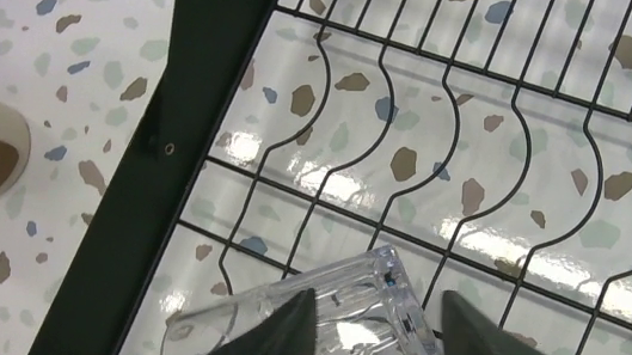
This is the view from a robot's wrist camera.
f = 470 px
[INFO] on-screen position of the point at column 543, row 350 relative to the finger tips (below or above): below
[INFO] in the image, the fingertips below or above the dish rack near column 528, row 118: below
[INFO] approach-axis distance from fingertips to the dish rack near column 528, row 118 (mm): 127
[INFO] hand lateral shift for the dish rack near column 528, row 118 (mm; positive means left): -78
